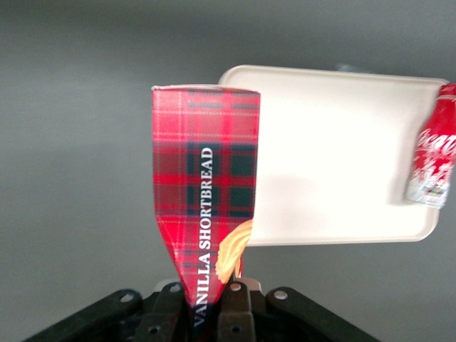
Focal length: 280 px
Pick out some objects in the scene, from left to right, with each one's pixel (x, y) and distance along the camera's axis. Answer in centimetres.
white tray: [335, 149]; 43.5 cm
red coca-cola bottle: [433, 164]; 42.6 cm

